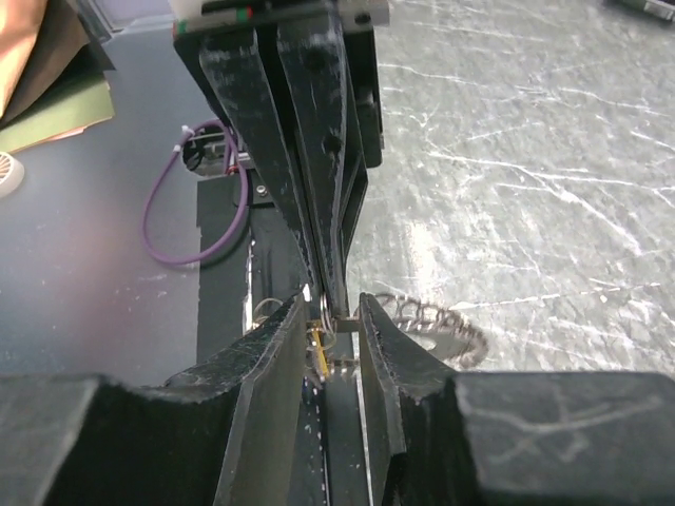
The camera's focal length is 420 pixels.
(1) The surface at (128, 163) and the surface at (47, 348): which is further from the camera?
Solution: the surface at (128, 163)
(2) Tell me the distance from the viewpoint to the surface at (638, 191). I need it in cm. Roughly is fine.
Solution: 46 centimeters
(3) Does the surface at (126, 303) sit beyond the 60 centimeters mark from the camera?
Solution: no
(4) Work out how far the surface at (172, 357) is from the camera's viewpoint. I need it in cm. Roughly is fine.
Solution: 41 centimeters
(5) How far off is the surface at (555, 186) from whoever took this picture (cm)? Roughly is fine.
Solution: 47 centimeters
